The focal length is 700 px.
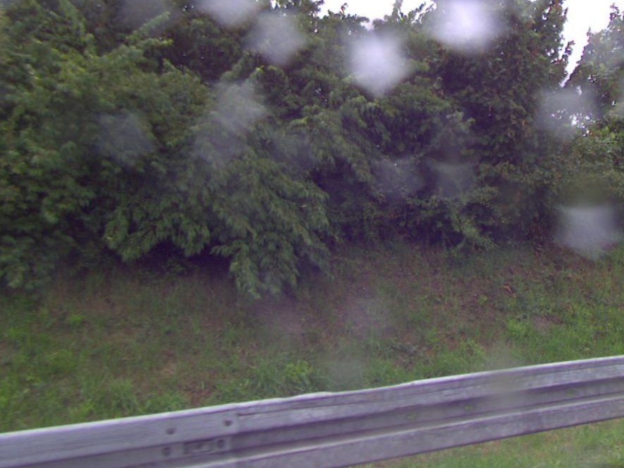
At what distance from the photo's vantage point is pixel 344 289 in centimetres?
751

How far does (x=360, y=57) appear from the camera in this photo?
783 centimetres

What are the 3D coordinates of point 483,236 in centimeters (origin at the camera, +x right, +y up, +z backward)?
(222, -3, -878)

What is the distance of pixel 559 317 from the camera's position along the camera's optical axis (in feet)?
25.7

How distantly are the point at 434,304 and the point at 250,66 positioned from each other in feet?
10.2

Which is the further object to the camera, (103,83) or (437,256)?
(437,256)

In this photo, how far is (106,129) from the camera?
6569 millimetres

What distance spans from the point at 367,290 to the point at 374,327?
0.61 m

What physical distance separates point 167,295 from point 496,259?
4187mm

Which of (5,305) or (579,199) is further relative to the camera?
(579,199)

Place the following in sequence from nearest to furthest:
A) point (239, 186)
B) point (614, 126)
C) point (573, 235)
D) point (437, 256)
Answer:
point (239, 186), point (437, 256), point (573, 235), point (614, 126)

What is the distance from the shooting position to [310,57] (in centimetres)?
804

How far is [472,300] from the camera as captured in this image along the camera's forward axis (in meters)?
7.78

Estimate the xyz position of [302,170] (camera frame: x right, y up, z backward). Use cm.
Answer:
(-9, 65, -741)

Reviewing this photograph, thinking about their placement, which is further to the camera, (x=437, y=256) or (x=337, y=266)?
(x=437, y=256)

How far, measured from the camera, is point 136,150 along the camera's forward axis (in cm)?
663

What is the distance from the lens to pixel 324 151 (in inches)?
277

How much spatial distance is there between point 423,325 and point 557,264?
97.4 inches

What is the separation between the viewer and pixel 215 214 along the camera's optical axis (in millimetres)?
7022

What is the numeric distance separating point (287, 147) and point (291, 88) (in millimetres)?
1059

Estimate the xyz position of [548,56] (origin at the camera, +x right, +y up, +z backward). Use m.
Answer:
(3.02, 2.18, -8.60)

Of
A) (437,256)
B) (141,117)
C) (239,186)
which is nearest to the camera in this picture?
(141,117)

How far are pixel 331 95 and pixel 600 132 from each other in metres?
4.86
